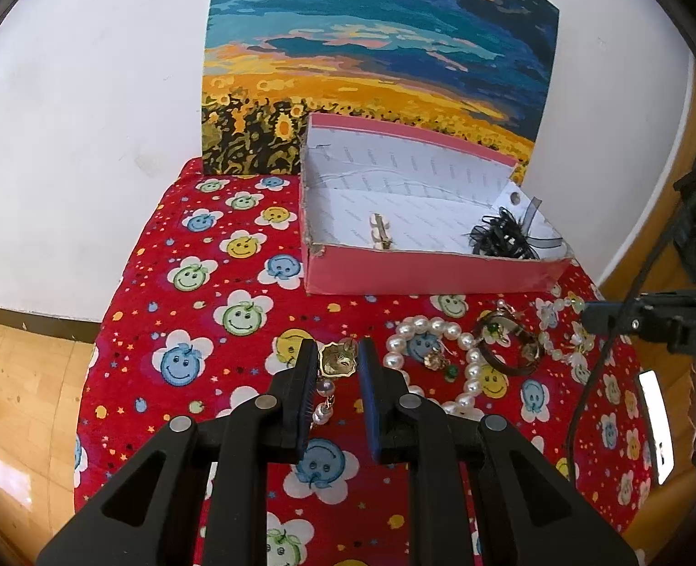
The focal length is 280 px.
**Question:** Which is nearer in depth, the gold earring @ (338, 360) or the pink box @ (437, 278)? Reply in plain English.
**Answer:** the gold earring

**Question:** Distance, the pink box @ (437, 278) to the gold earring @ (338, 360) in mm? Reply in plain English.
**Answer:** Close to 118 mm.

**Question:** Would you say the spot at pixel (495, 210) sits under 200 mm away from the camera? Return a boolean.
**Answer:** False

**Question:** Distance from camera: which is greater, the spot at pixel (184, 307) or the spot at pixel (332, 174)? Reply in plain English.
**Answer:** It would be the spot at pixel (332, 174).

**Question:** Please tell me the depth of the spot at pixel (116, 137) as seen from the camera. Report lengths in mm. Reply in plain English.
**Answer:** I'd say 275 mm.

